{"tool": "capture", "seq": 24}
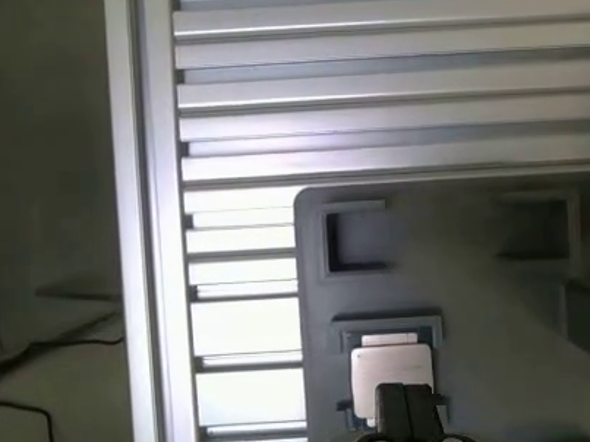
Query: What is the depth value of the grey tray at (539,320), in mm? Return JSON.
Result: {"result_mm": 296}
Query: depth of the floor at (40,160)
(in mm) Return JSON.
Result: {"result_mm": 1193}
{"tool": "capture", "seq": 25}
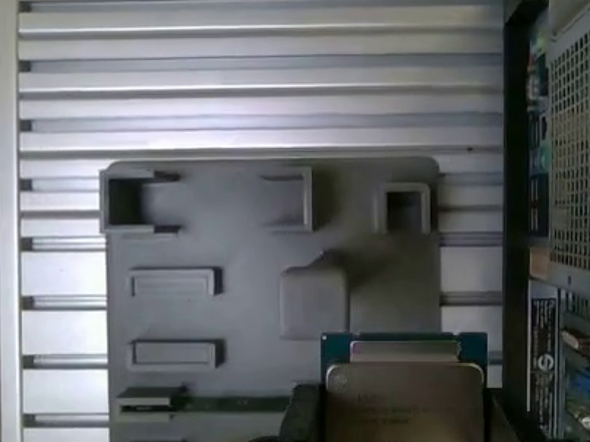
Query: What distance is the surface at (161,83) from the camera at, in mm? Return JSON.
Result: {"result_mm": 391}
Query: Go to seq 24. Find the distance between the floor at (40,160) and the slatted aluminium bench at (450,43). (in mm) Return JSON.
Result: {"result_mm": 1061}
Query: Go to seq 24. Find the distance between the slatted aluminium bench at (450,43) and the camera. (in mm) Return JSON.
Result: {"result_mm": 305}
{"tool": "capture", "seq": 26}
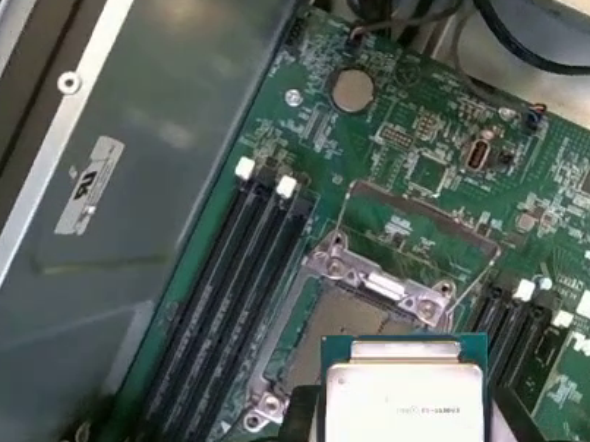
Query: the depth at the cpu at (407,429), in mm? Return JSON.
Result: {"result_mm": 138}
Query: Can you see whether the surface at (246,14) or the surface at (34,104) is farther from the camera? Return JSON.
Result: {"result": "surface at (246,14)"}
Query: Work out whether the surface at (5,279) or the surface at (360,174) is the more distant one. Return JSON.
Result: {"result": "surface at (360,174)"}
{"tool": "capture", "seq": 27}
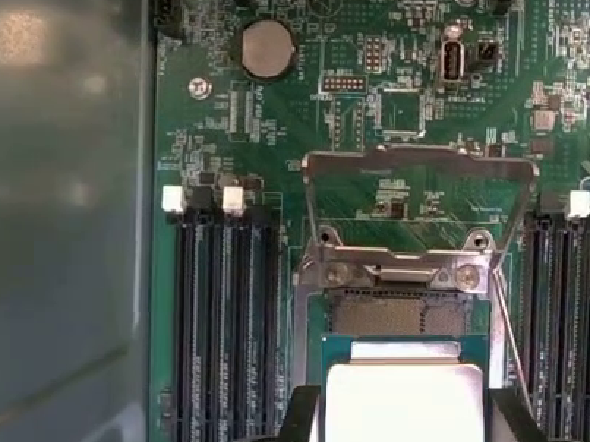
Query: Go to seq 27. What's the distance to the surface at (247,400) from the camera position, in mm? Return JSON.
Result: {"result_mm": 214}
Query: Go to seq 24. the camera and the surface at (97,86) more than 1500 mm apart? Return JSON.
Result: {"result": false}
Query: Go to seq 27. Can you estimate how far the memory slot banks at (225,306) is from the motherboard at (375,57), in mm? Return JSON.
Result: {"result_mm": 105}
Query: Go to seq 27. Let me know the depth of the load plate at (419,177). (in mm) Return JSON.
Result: {"result_mm": 205}
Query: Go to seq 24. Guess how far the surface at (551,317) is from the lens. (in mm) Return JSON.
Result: {"result_mm": 295}
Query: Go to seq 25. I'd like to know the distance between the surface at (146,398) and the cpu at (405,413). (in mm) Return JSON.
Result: {"result_mm": 254}
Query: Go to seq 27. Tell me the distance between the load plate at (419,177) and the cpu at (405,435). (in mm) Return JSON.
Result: {"result_mm": 97}
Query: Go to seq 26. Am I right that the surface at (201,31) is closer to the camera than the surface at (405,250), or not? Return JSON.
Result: {"result": true}
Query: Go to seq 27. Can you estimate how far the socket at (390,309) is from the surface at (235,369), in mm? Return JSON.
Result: {"result_mm": 60}
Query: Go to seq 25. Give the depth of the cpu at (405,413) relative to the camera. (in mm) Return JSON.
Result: {"result_mm": 143}
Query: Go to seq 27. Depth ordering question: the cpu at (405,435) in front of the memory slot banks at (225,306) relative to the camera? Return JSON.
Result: {"result": true}
